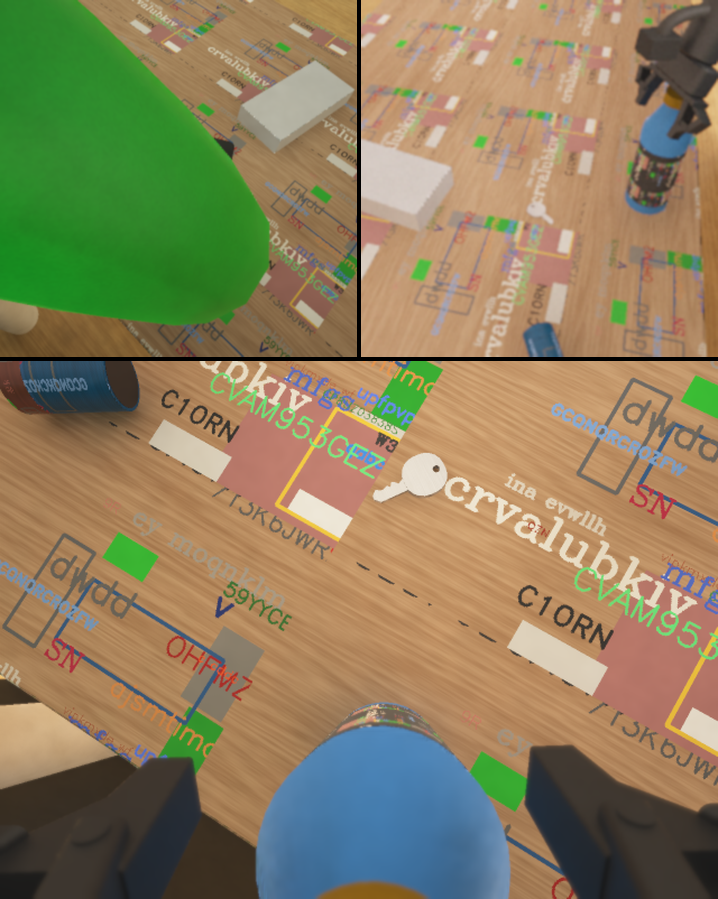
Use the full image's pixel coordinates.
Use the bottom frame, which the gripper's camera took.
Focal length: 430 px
camera depth of the battery	8.9 inches
lateral correction for the key	right
remaining gripper advance to the key	7.1 inches
the battery alignment move from the tool axis	6.0 inches to the left and 4.2 inches up
the key above/below tool axis (wrist cam)	2.4 inches up
